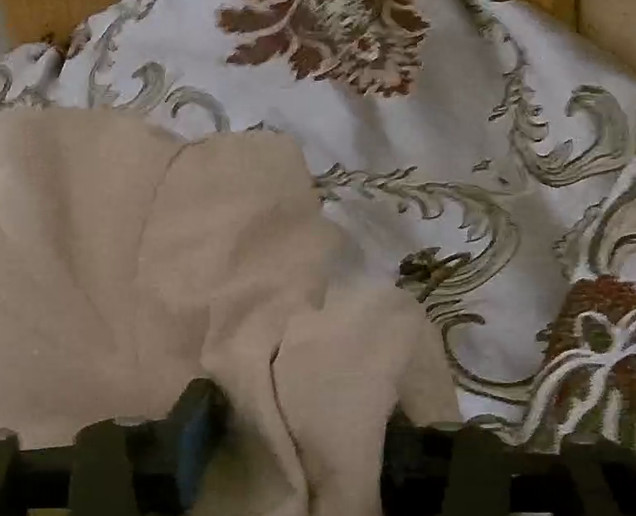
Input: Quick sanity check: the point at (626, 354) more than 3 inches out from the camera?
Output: yes
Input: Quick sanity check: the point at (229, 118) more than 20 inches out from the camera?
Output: no
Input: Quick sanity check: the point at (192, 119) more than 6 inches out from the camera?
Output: yes
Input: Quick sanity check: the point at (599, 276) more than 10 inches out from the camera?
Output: no
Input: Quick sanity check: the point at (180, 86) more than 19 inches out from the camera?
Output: no
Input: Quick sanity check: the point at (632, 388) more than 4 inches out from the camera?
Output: yes
